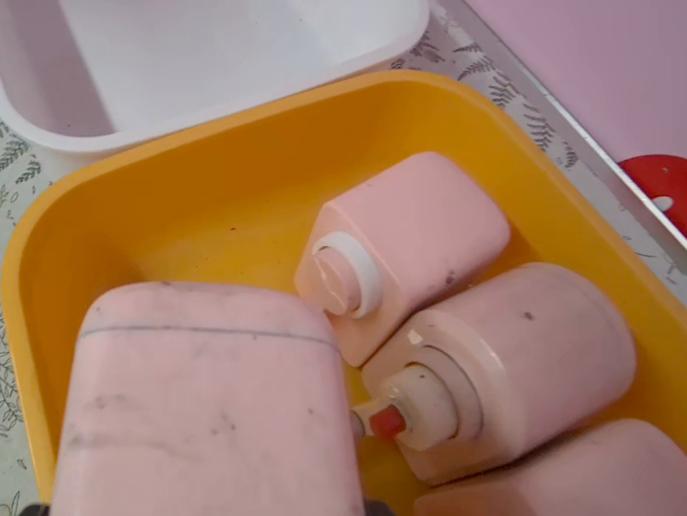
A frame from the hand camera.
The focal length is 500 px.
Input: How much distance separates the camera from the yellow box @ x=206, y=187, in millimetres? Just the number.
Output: 248
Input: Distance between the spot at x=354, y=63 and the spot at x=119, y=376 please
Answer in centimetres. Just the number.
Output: 22.4
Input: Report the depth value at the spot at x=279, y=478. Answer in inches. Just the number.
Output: 3.4
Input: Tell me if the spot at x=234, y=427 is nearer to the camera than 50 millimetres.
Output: Nope
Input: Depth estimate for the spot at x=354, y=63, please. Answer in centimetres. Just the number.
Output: 27.1
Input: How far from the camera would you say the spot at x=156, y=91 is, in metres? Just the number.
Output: 0.317
